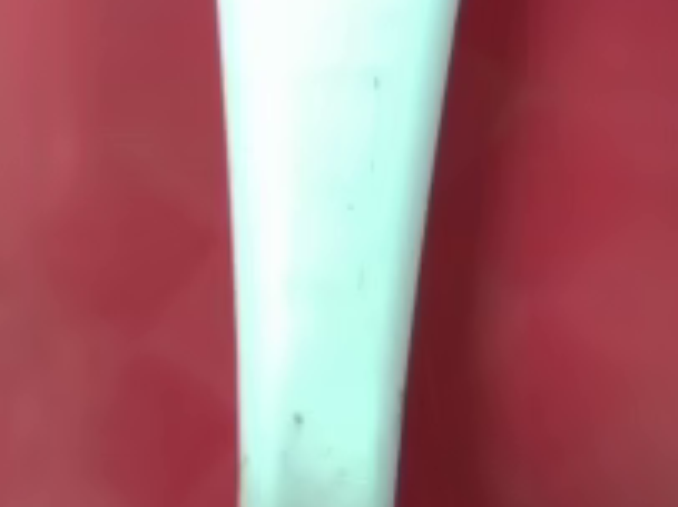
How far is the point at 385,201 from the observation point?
8.0 centimetres

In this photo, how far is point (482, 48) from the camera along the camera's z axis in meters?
0.091

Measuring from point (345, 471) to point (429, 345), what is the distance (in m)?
0.017

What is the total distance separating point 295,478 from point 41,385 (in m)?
0.027

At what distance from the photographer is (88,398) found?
97mm

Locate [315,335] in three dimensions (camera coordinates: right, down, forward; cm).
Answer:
(-0.2, 0.6, 8.2)

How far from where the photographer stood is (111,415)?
0.097 meters

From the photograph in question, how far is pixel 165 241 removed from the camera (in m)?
0.093

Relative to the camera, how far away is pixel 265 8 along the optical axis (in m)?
0.076

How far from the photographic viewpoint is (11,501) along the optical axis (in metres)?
0.099

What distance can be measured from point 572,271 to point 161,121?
0.123ft

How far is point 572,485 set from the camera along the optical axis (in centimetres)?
10.1

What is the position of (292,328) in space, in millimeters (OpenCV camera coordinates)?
(-4, 6, 81)

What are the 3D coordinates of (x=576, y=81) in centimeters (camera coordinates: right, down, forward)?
(1.9, -1.4, 9.2)

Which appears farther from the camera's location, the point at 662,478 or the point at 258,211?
the point at 662,478

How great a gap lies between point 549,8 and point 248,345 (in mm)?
36

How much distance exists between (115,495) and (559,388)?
0.042 metres

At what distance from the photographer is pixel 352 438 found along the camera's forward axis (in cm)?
8.4
